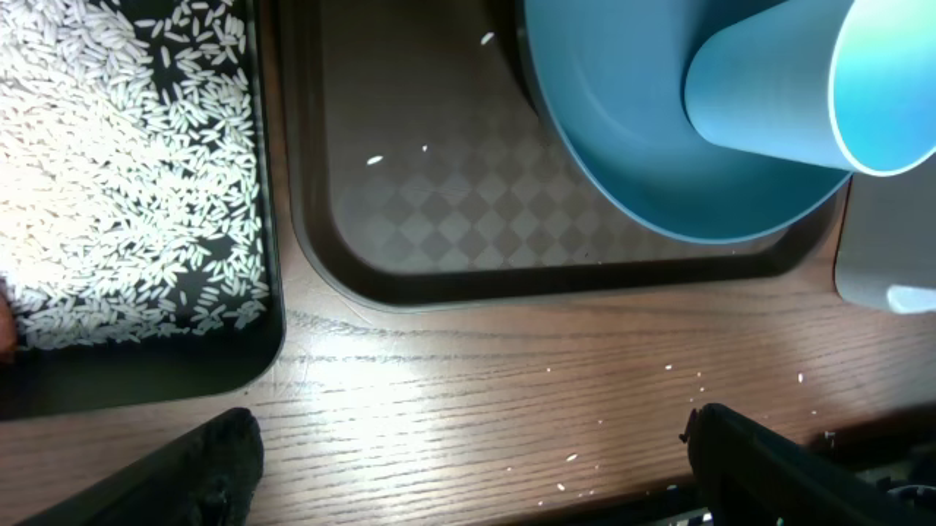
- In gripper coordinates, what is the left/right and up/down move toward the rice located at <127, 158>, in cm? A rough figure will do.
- You'd move 13 cm to the left and 3 cm up.
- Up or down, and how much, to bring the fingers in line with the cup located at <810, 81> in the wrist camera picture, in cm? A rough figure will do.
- Moving 6 cm up aligns it.
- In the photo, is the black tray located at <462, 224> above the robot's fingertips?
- Yes.
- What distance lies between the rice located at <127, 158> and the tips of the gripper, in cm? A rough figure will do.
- 17 cm in a straight line.
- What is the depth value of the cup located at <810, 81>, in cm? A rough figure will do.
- Close to 16 cm.
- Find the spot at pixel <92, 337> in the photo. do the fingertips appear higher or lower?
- The fingertips are lower in the photo.
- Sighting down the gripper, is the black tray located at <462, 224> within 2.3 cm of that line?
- Yes.
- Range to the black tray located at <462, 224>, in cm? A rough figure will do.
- 22 cm, roughly.
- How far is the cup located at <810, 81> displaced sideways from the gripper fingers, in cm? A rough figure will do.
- I'd say 12 cm to the right.
